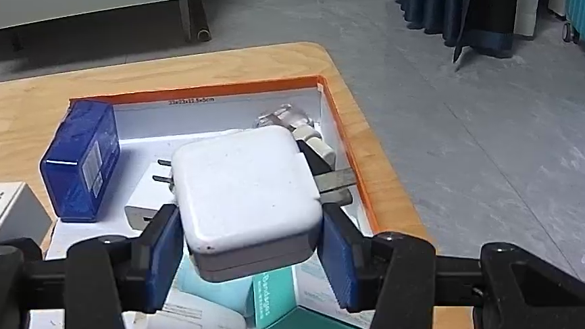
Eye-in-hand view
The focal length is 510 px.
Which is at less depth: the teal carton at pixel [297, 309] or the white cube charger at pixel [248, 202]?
the white cube charger
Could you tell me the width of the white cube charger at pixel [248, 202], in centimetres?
3.7 centimetres
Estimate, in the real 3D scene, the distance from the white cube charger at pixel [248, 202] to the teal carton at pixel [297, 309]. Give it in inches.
3.8 inches
